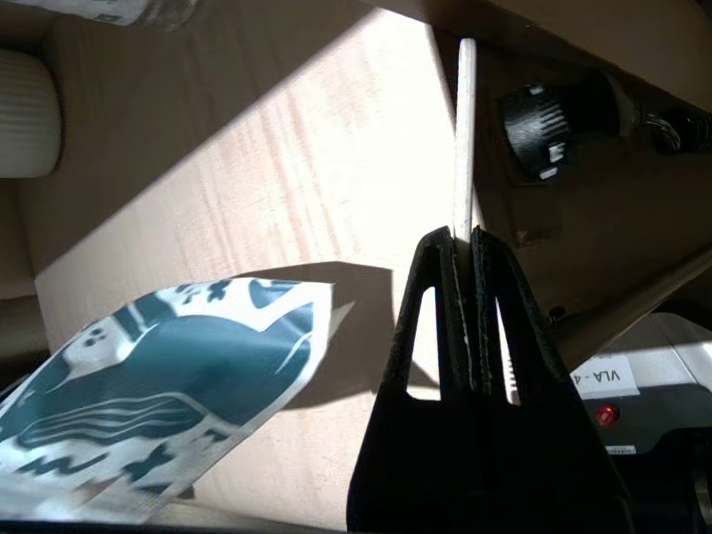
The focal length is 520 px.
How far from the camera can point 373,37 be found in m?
0.181

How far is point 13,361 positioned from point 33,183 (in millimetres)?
2252

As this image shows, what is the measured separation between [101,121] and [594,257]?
31.8 cm

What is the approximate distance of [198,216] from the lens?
10.86 inches

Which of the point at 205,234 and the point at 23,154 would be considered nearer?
the point at 205,234

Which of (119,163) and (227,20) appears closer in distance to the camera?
(227,20)

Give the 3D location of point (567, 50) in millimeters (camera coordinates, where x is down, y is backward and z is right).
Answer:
(-96, -217, 94)

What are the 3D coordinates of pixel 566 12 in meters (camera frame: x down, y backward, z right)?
(-0.112, -0.215, 0.093)

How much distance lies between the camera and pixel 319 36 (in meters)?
0.196

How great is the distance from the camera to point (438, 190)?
0.172m

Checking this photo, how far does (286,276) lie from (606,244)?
0.172 metres

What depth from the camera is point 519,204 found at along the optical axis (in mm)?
192

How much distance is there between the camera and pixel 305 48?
0.664ft

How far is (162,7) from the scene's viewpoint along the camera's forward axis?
23.8cm

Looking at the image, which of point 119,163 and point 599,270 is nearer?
point 599,270

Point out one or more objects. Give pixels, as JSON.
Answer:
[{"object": "bag", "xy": [136, 389]}]

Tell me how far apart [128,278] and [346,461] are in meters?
0.212

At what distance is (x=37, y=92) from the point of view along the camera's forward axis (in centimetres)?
38.7
